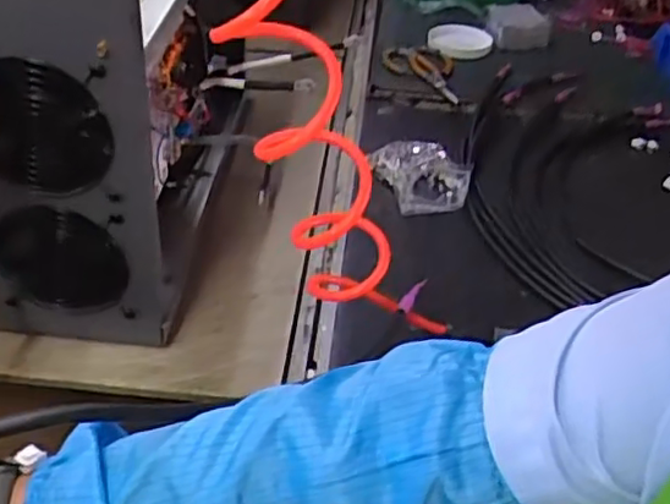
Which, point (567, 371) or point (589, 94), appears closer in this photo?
point (567, 371)

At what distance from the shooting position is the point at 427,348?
0.393 m

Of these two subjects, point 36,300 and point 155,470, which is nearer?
point 155,470

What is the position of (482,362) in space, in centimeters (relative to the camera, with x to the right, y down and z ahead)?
(7.4, 5.6, 38.5)

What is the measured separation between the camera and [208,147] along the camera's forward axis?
3.023 feet

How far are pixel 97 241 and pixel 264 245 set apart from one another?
0.218 metres

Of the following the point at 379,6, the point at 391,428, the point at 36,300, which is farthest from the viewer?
the point at 379,6

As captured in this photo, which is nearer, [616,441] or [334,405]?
[616,441]

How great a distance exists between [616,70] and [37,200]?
84.2 cm

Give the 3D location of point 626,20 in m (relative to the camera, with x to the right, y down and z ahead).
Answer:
(0.481, -0.382, 1.270)

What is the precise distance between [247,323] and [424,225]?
230mm

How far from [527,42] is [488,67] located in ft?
0.327

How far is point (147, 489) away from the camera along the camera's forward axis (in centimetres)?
40.7

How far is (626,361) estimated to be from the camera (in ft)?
1.106

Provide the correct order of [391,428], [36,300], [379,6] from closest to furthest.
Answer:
[391,428]
[36,300]
[379,6]

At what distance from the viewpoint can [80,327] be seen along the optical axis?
686mm

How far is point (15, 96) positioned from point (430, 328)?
0.388 meters

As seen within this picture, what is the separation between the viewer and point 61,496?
0.407 m

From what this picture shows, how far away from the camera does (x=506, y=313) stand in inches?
28.07

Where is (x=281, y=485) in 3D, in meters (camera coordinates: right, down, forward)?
(-0.027, 0.119, 0.389)

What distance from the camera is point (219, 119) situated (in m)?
0.920

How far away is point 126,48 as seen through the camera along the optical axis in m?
0.534

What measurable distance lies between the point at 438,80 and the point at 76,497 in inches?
32.07
